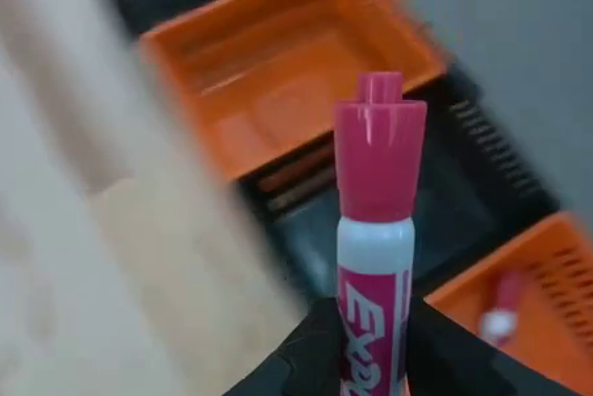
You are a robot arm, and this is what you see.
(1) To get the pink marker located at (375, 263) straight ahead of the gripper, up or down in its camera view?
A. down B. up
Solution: B. up
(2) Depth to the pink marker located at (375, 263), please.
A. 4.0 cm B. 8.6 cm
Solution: B. 8.6 cm
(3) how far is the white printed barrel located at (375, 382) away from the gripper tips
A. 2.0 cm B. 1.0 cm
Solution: A. 2.0 cm
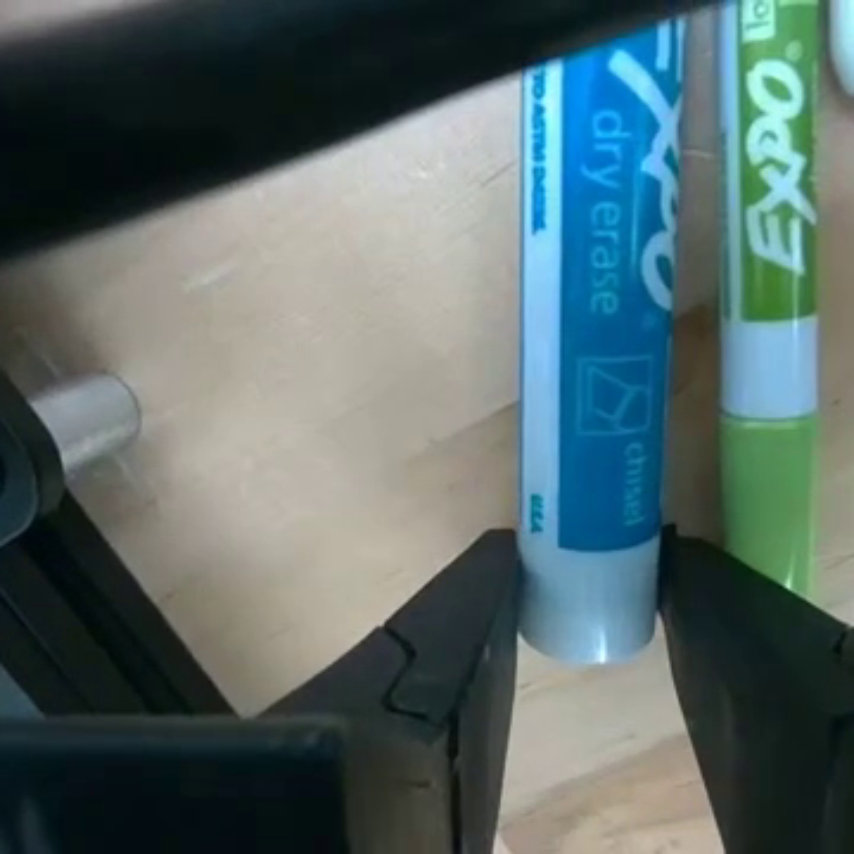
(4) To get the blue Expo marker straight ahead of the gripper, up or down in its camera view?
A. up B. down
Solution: A. up
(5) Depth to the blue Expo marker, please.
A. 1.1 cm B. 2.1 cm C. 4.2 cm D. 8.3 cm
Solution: D. 8.3 cm
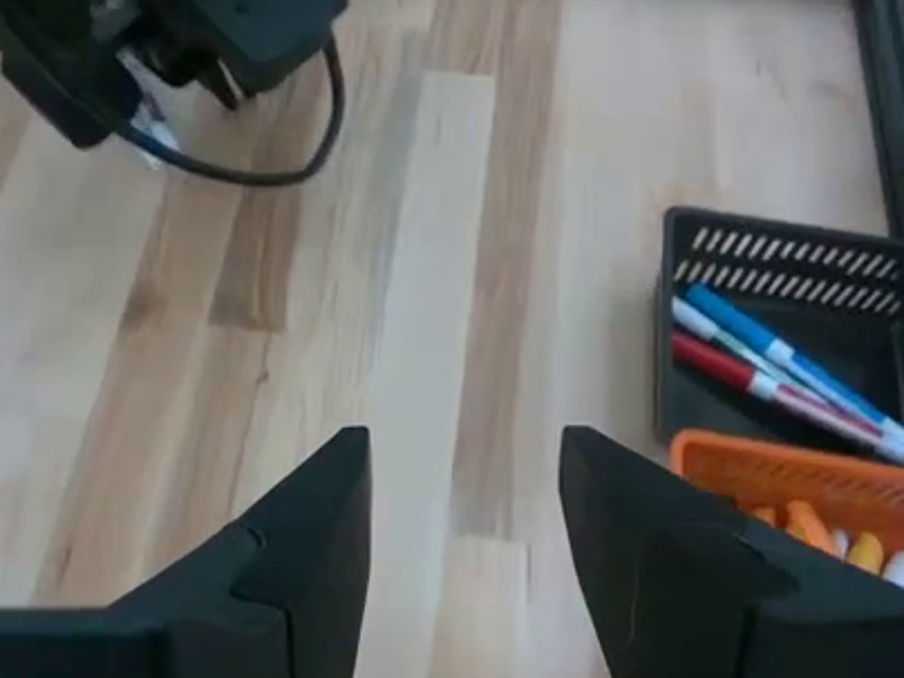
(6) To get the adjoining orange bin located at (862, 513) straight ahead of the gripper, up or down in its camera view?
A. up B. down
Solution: B. down
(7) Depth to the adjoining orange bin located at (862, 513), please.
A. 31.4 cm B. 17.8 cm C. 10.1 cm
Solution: A. 31.4 cm
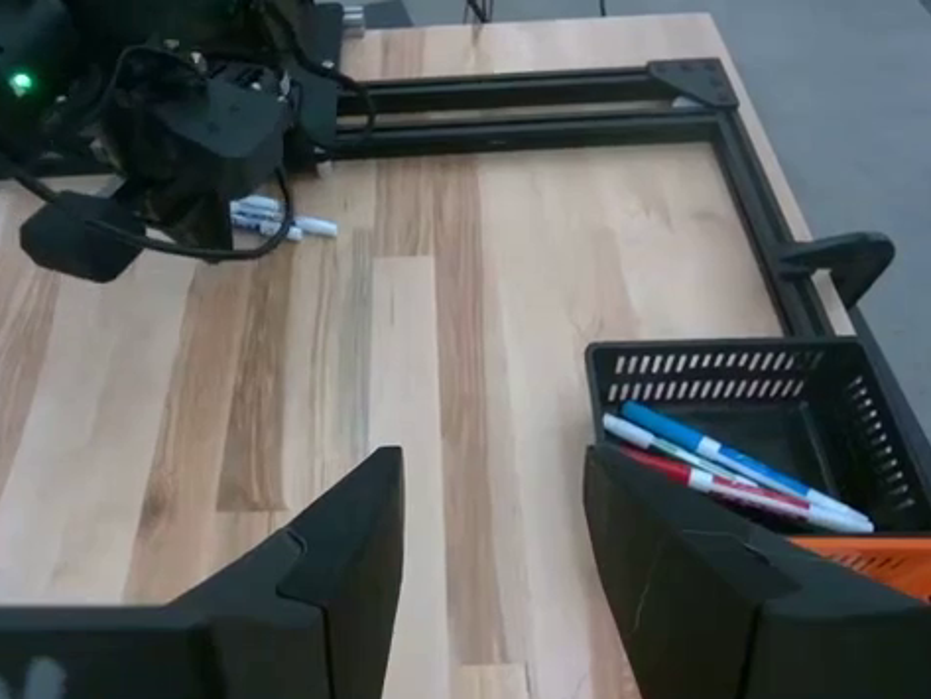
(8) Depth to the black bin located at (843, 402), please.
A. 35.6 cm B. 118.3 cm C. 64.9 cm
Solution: A. 35.6 cm
